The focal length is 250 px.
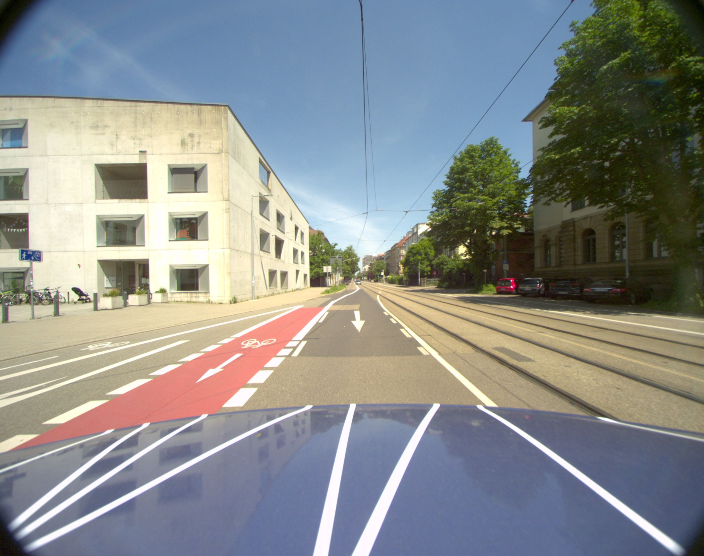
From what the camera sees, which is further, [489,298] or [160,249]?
[489,298]

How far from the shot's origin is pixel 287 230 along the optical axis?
31078mm

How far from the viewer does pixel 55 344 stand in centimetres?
707

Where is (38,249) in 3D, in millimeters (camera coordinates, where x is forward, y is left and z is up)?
(16939, 21598, 2165)

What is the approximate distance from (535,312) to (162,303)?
70.8 ft

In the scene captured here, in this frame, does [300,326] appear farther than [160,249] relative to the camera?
No

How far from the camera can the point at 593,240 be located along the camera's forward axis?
20.4 m

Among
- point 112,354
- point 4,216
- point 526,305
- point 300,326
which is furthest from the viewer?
point 4,216

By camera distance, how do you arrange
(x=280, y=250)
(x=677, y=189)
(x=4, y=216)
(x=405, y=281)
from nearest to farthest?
(x=677, y=189) < (x=4, y=216) < (x=280, y=250) < (x=405, y=281)

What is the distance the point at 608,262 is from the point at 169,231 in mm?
32421

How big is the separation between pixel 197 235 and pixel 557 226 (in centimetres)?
3365

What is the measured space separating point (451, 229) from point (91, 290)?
30280 millimetres

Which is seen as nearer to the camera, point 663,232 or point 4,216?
point 663,232

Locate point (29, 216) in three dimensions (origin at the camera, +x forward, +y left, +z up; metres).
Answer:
(16.99, 22.26, 4.42)

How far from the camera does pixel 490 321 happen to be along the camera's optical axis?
32.3ft

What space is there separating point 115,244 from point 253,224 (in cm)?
980

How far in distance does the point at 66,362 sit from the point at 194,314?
7.50 m

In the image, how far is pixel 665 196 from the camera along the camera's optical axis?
10.1 m

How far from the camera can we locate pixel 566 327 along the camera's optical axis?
854cm

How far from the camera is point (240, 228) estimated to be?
18.5 metres

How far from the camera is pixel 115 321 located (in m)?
10.5

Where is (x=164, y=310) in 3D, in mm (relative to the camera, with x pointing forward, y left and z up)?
(13653, 10445, -1674)

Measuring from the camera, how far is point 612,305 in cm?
1449
